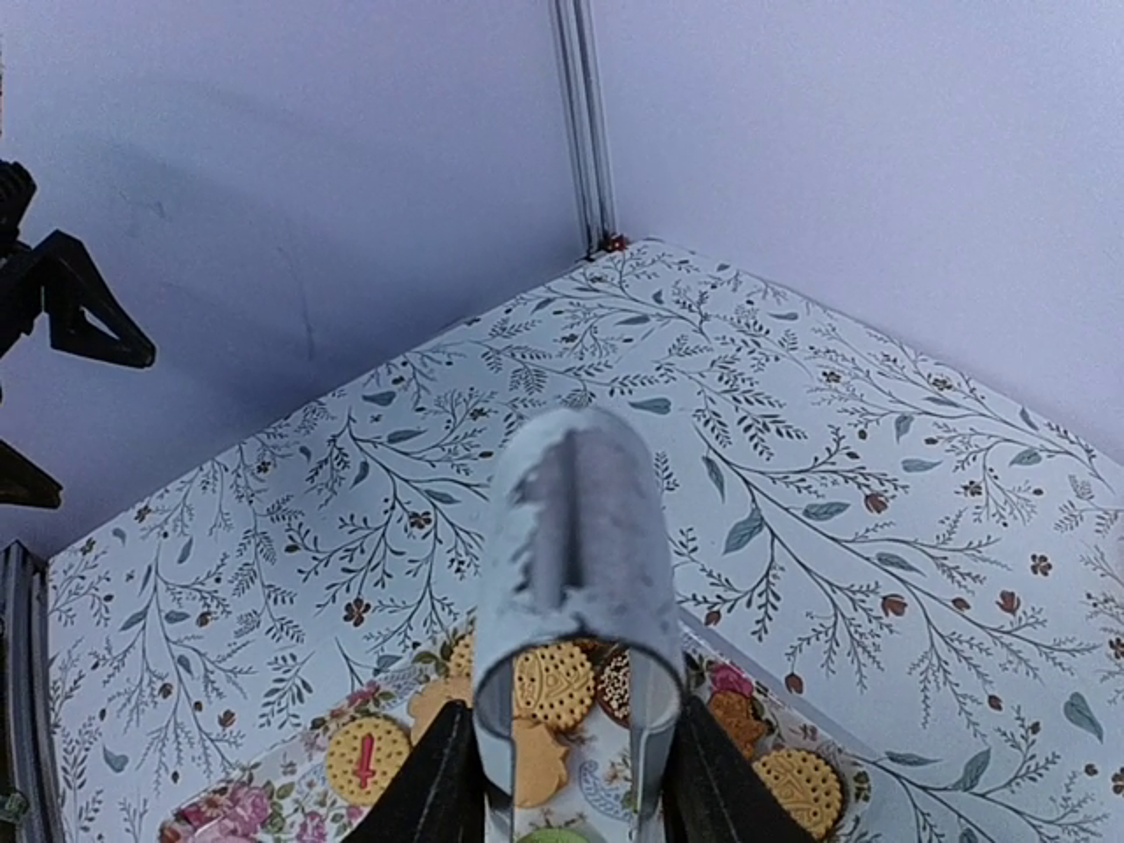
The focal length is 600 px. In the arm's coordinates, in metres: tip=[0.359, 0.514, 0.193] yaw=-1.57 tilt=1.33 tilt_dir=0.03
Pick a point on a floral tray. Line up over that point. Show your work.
Floral tray: at (278, 799)
Going straight down, the gripper lands at: (572, 724)
Offset right in the image ~ -0.175 m
Offset up in the image ~ 0.025 m, after correcting for the viewing angle (in raw pixels, the point is below the landing spot)
Image right, in the arm's axes = (cos(yaw), sin(yaw)) = (cos(-1.57), sin(-1.57)) = (0.001, -1.000)
Image up, in the arm's axes = (-sin(yaw), cos(yaw)) = (1.000, 0.001)
Move = offset right * image right + offset up * image up = -0.175 * (0.001, -1.000) + 0.025 * (1.000, 0.001) = (0.025, 0.175) m
Goal = tip + move = (0.359, 0.514) + (0.025, 0.175) = (0.384, 0.689) m
Distance to move = sqrt(0.025**2 + 0.175**2) = 0.177 m
Lined up already (within 0.02 m)? 0.177 >= 0.02, so no
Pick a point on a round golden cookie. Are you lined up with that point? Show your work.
Round golden cookie: at (348, 764)
Going straight down, the gripper lands at: (572, 724)
Offset right in the image ~ -0.134 m
Offset up in the image ~ 0.046 m, after correcting for the viewing angle (in raw pixels, the point is below the landing spot)
Image right, in the arm's axes = (cos(yaw), sin(yaw)) = (cos(-1.57), sin(-1.57)) = (0.001, -1.000)
Image up, in the arm's axes = (-sin(yaw), cos(yaw)) = (1.000, 0.001)
Move = offset right * image right + offset up * image up = -0.134 * (0.001, -1.000) + 0.046 * (1.000, 0.001) = (0.046, 0.134) m
Goal = tip + move = (0.359, 0.514) + (0.046, 0.134) = (0.405, 0.648) m
Distance to move = sqrt(0.046**2 + 0.134**2) = 0.142 m
Lined up (within 0.02 m)? 0.142 >= 0.02, so no
